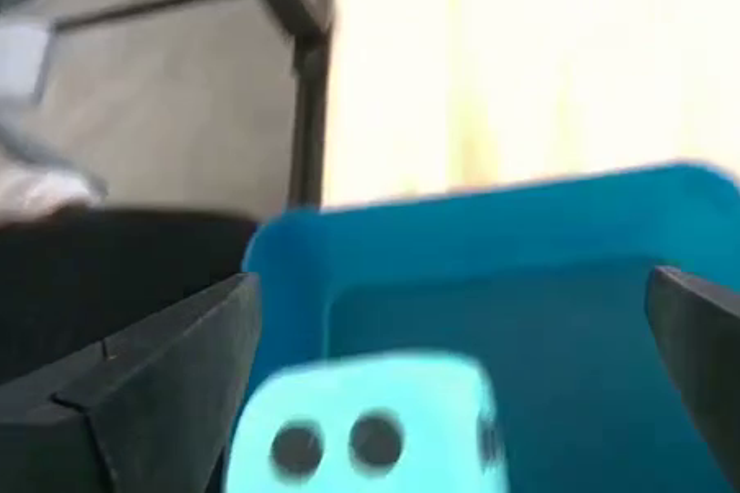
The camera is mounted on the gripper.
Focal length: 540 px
remaining fingertip advance to the turquoise die: 0.029 meters
lateral gap from the jaws to the turquoise die: left 0.025 meters
